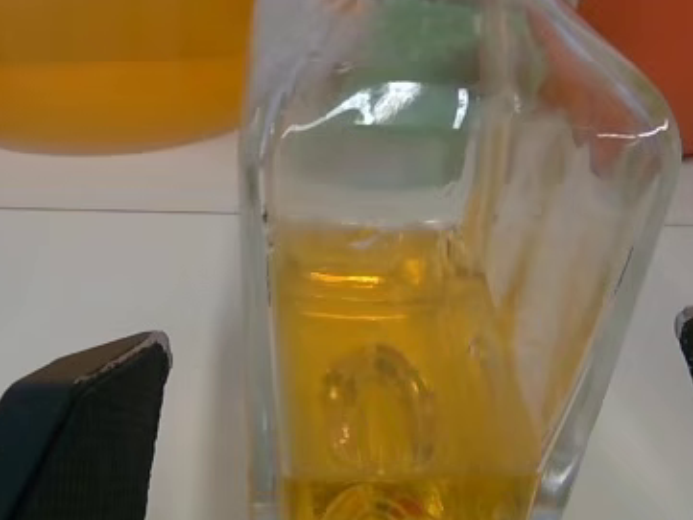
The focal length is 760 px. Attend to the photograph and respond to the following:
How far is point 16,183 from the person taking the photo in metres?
0.310

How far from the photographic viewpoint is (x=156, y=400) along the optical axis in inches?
3.77

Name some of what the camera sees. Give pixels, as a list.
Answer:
- bottle (446,296)

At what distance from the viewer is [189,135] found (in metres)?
0.341

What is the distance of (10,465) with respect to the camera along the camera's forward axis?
64mm

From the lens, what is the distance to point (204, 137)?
34.9 centimetres

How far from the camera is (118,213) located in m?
0.296

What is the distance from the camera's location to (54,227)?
284 mm

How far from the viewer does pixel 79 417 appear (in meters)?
0.072

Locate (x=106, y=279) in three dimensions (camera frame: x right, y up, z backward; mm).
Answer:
(-81, -7, -256)
